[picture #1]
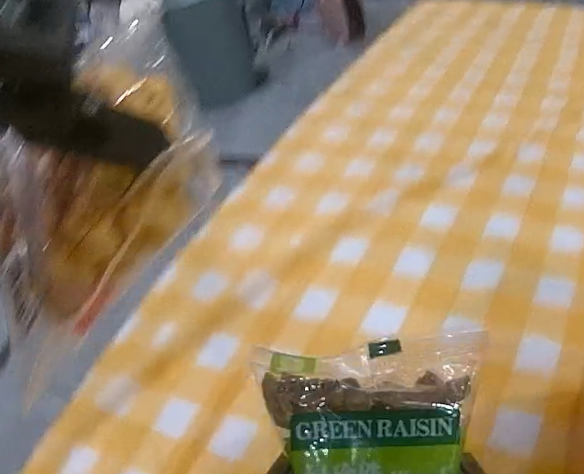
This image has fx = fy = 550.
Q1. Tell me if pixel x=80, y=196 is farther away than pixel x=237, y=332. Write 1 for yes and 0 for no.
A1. 0

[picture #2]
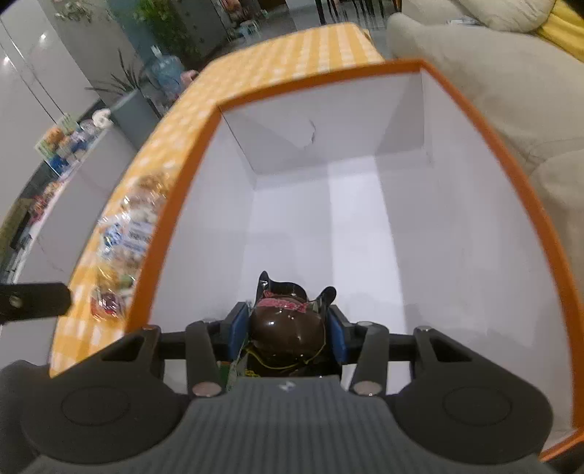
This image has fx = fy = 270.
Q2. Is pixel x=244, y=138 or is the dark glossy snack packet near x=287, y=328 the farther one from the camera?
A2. pixel x=244, y=138

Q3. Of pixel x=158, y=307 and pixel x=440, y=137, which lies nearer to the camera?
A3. pixel x=158, y=307

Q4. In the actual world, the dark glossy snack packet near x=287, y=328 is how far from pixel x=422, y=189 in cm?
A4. ~20.6 cm

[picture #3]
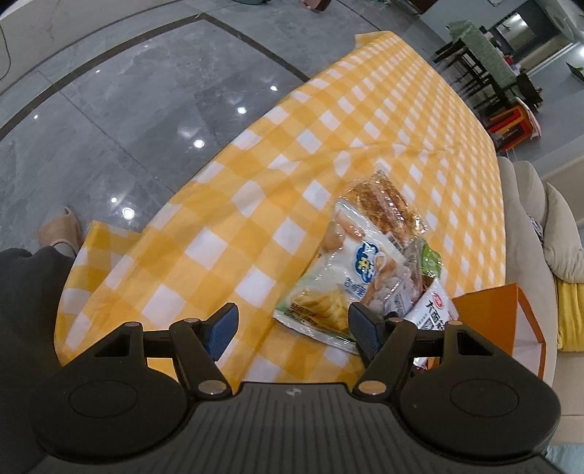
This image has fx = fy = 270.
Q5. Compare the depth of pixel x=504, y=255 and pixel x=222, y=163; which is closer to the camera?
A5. pixel x=222, y=163

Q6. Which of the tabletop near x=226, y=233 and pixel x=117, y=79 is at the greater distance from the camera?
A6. pixel x=117, y=79

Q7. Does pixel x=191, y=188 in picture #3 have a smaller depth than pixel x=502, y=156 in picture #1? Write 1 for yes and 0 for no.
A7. 1

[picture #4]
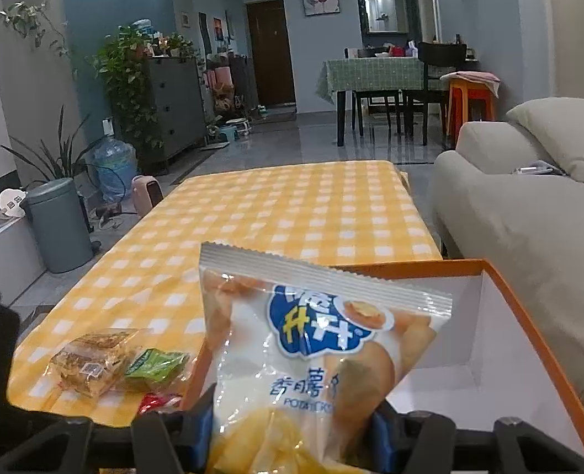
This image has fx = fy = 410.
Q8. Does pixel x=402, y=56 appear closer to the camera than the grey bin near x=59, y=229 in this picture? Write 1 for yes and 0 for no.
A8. 0

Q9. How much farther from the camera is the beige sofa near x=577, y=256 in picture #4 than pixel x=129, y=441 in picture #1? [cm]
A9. 18.7 cm

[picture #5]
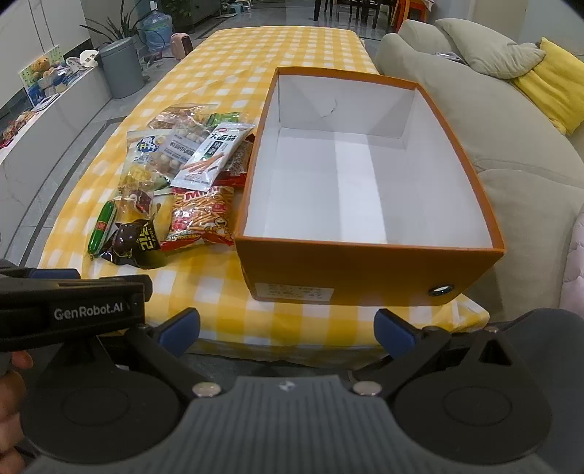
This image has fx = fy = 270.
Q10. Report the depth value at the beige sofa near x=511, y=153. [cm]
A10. ~43.2 cm

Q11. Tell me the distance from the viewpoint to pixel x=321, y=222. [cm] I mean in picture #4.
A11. ~71.6 cm

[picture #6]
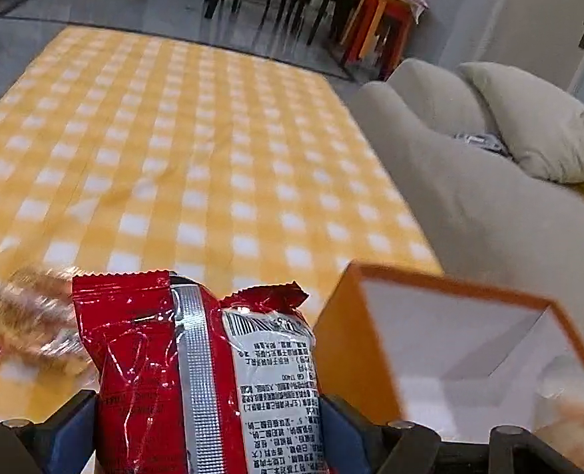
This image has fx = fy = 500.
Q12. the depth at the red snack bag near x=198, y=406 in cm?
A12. ~11.6 cm

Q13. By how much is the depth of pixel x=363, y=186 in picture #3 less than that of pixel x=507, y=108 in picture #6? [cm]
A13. 85.4 cm

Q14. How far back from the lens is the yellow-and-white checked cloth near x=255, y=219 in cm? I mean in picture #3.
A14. ~24.5 cm

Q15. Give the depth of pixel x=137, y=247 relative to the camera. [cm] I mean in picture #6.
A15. ~42.9 cm

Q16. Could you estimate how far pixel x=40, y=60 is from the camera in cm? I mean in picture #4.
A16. ~198.0 cm

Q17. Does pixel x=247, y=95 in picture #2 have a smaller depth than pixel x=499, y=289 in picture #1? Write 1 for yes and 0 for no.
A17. 1

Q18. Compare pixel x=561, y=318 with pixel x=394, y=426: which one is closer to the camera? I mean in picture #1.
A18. pixel x=394, y=426

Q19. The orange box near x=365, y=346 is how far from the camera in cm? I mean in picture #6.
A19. ~27.5 cm

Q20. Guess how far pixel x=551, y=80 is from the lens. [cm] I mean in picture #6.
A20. ~268.8 cm

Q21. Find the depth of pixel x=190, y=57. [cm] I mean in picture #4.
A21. ~372.4 cm

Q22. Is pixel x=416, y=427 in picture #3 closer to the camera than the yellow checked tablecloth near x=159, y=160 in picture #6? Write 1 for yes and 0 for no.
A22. 1

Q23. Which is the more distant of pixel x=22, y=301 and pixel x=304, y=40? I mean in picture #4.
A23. pixel x=304, y=40

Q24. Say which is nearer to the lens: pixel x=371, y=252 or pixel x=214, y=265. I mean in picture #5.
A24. pixel x=371, y=252

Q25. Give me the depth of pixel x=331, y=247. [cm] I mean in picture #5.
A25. ~17.4 cm

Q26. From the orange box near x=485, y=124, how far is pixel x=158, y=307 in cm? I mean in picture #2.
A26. ~22.3 cm

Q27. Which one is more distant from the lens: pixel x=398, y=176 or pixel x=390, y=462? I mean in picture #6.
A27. pixel x=398, y=176

